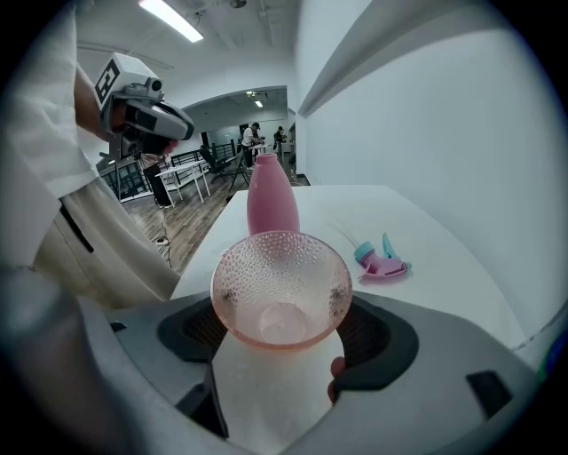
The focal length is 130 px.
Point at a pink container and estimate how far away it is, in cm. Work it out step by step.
Position in the image: (271, 203)
Edge pixels: (249, 195), (291, 191)
Span in pixels = sqrt((291 - 249)^2 + (195 - 191)^2) = 42 px
Real span: about 5.6 cm
Depth = focal length * real span / span in pixels = 130 * 5.6 / 42 = 17.3 cm
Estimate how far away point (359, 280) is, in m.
0.17
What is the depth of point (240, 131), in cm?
423.8
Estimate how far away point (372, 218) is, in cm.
28.5
